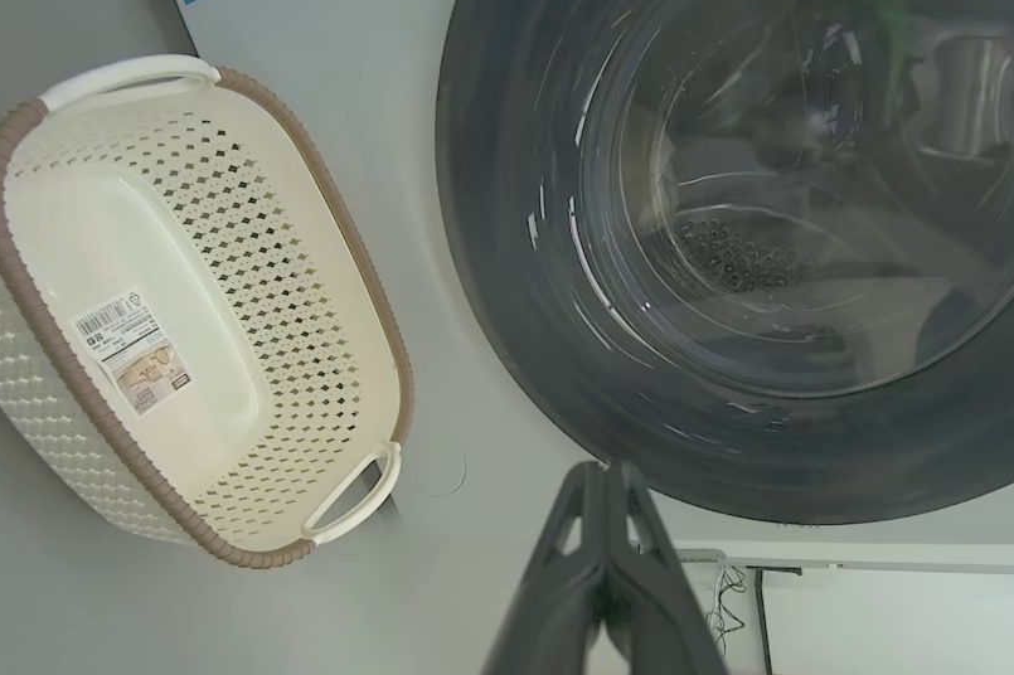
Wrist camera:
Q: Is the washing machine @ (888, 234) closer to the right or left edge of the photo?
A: right
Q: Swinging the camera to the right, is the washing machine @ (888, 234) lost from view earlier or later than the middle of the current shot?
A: later
